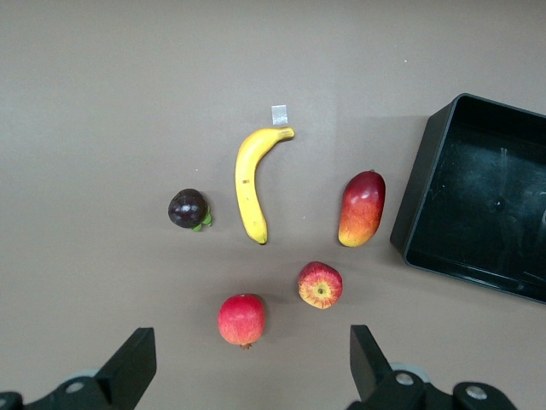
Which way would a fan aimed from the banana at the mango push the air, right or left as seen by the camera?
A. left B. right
B
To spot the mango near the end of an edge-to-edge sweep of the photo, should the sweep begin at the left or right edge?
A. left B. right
A
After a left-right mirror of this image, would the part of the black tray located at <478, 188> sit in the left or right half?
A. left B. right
A
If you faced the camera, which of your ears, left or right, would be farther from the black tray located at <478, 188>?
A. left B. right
B
